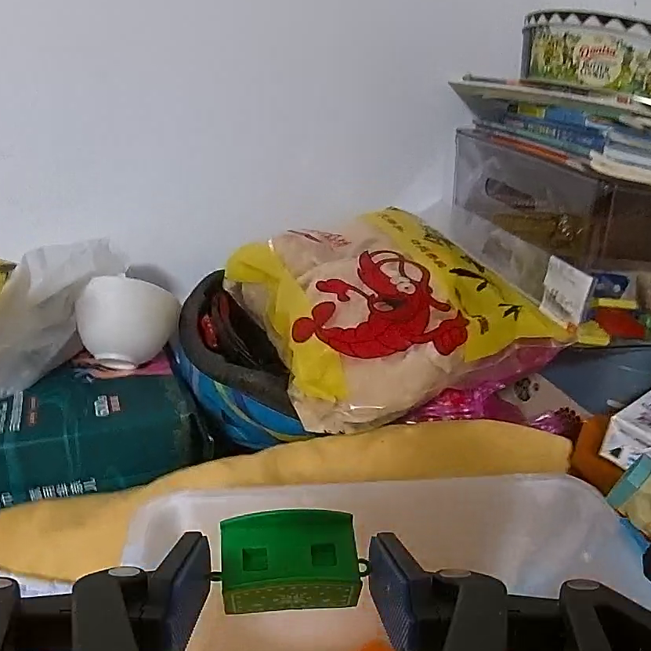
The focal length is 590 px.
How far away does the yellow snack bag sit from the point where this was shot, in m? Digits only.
0.426
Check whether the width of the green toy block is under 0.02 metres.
no
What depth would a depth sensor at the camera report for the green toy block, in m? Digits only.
0.145
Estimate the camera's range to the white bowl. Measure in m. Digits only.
0.490
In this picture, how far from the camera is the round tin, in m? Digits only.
0.331
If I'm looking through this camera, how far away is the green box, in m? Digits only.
0.436
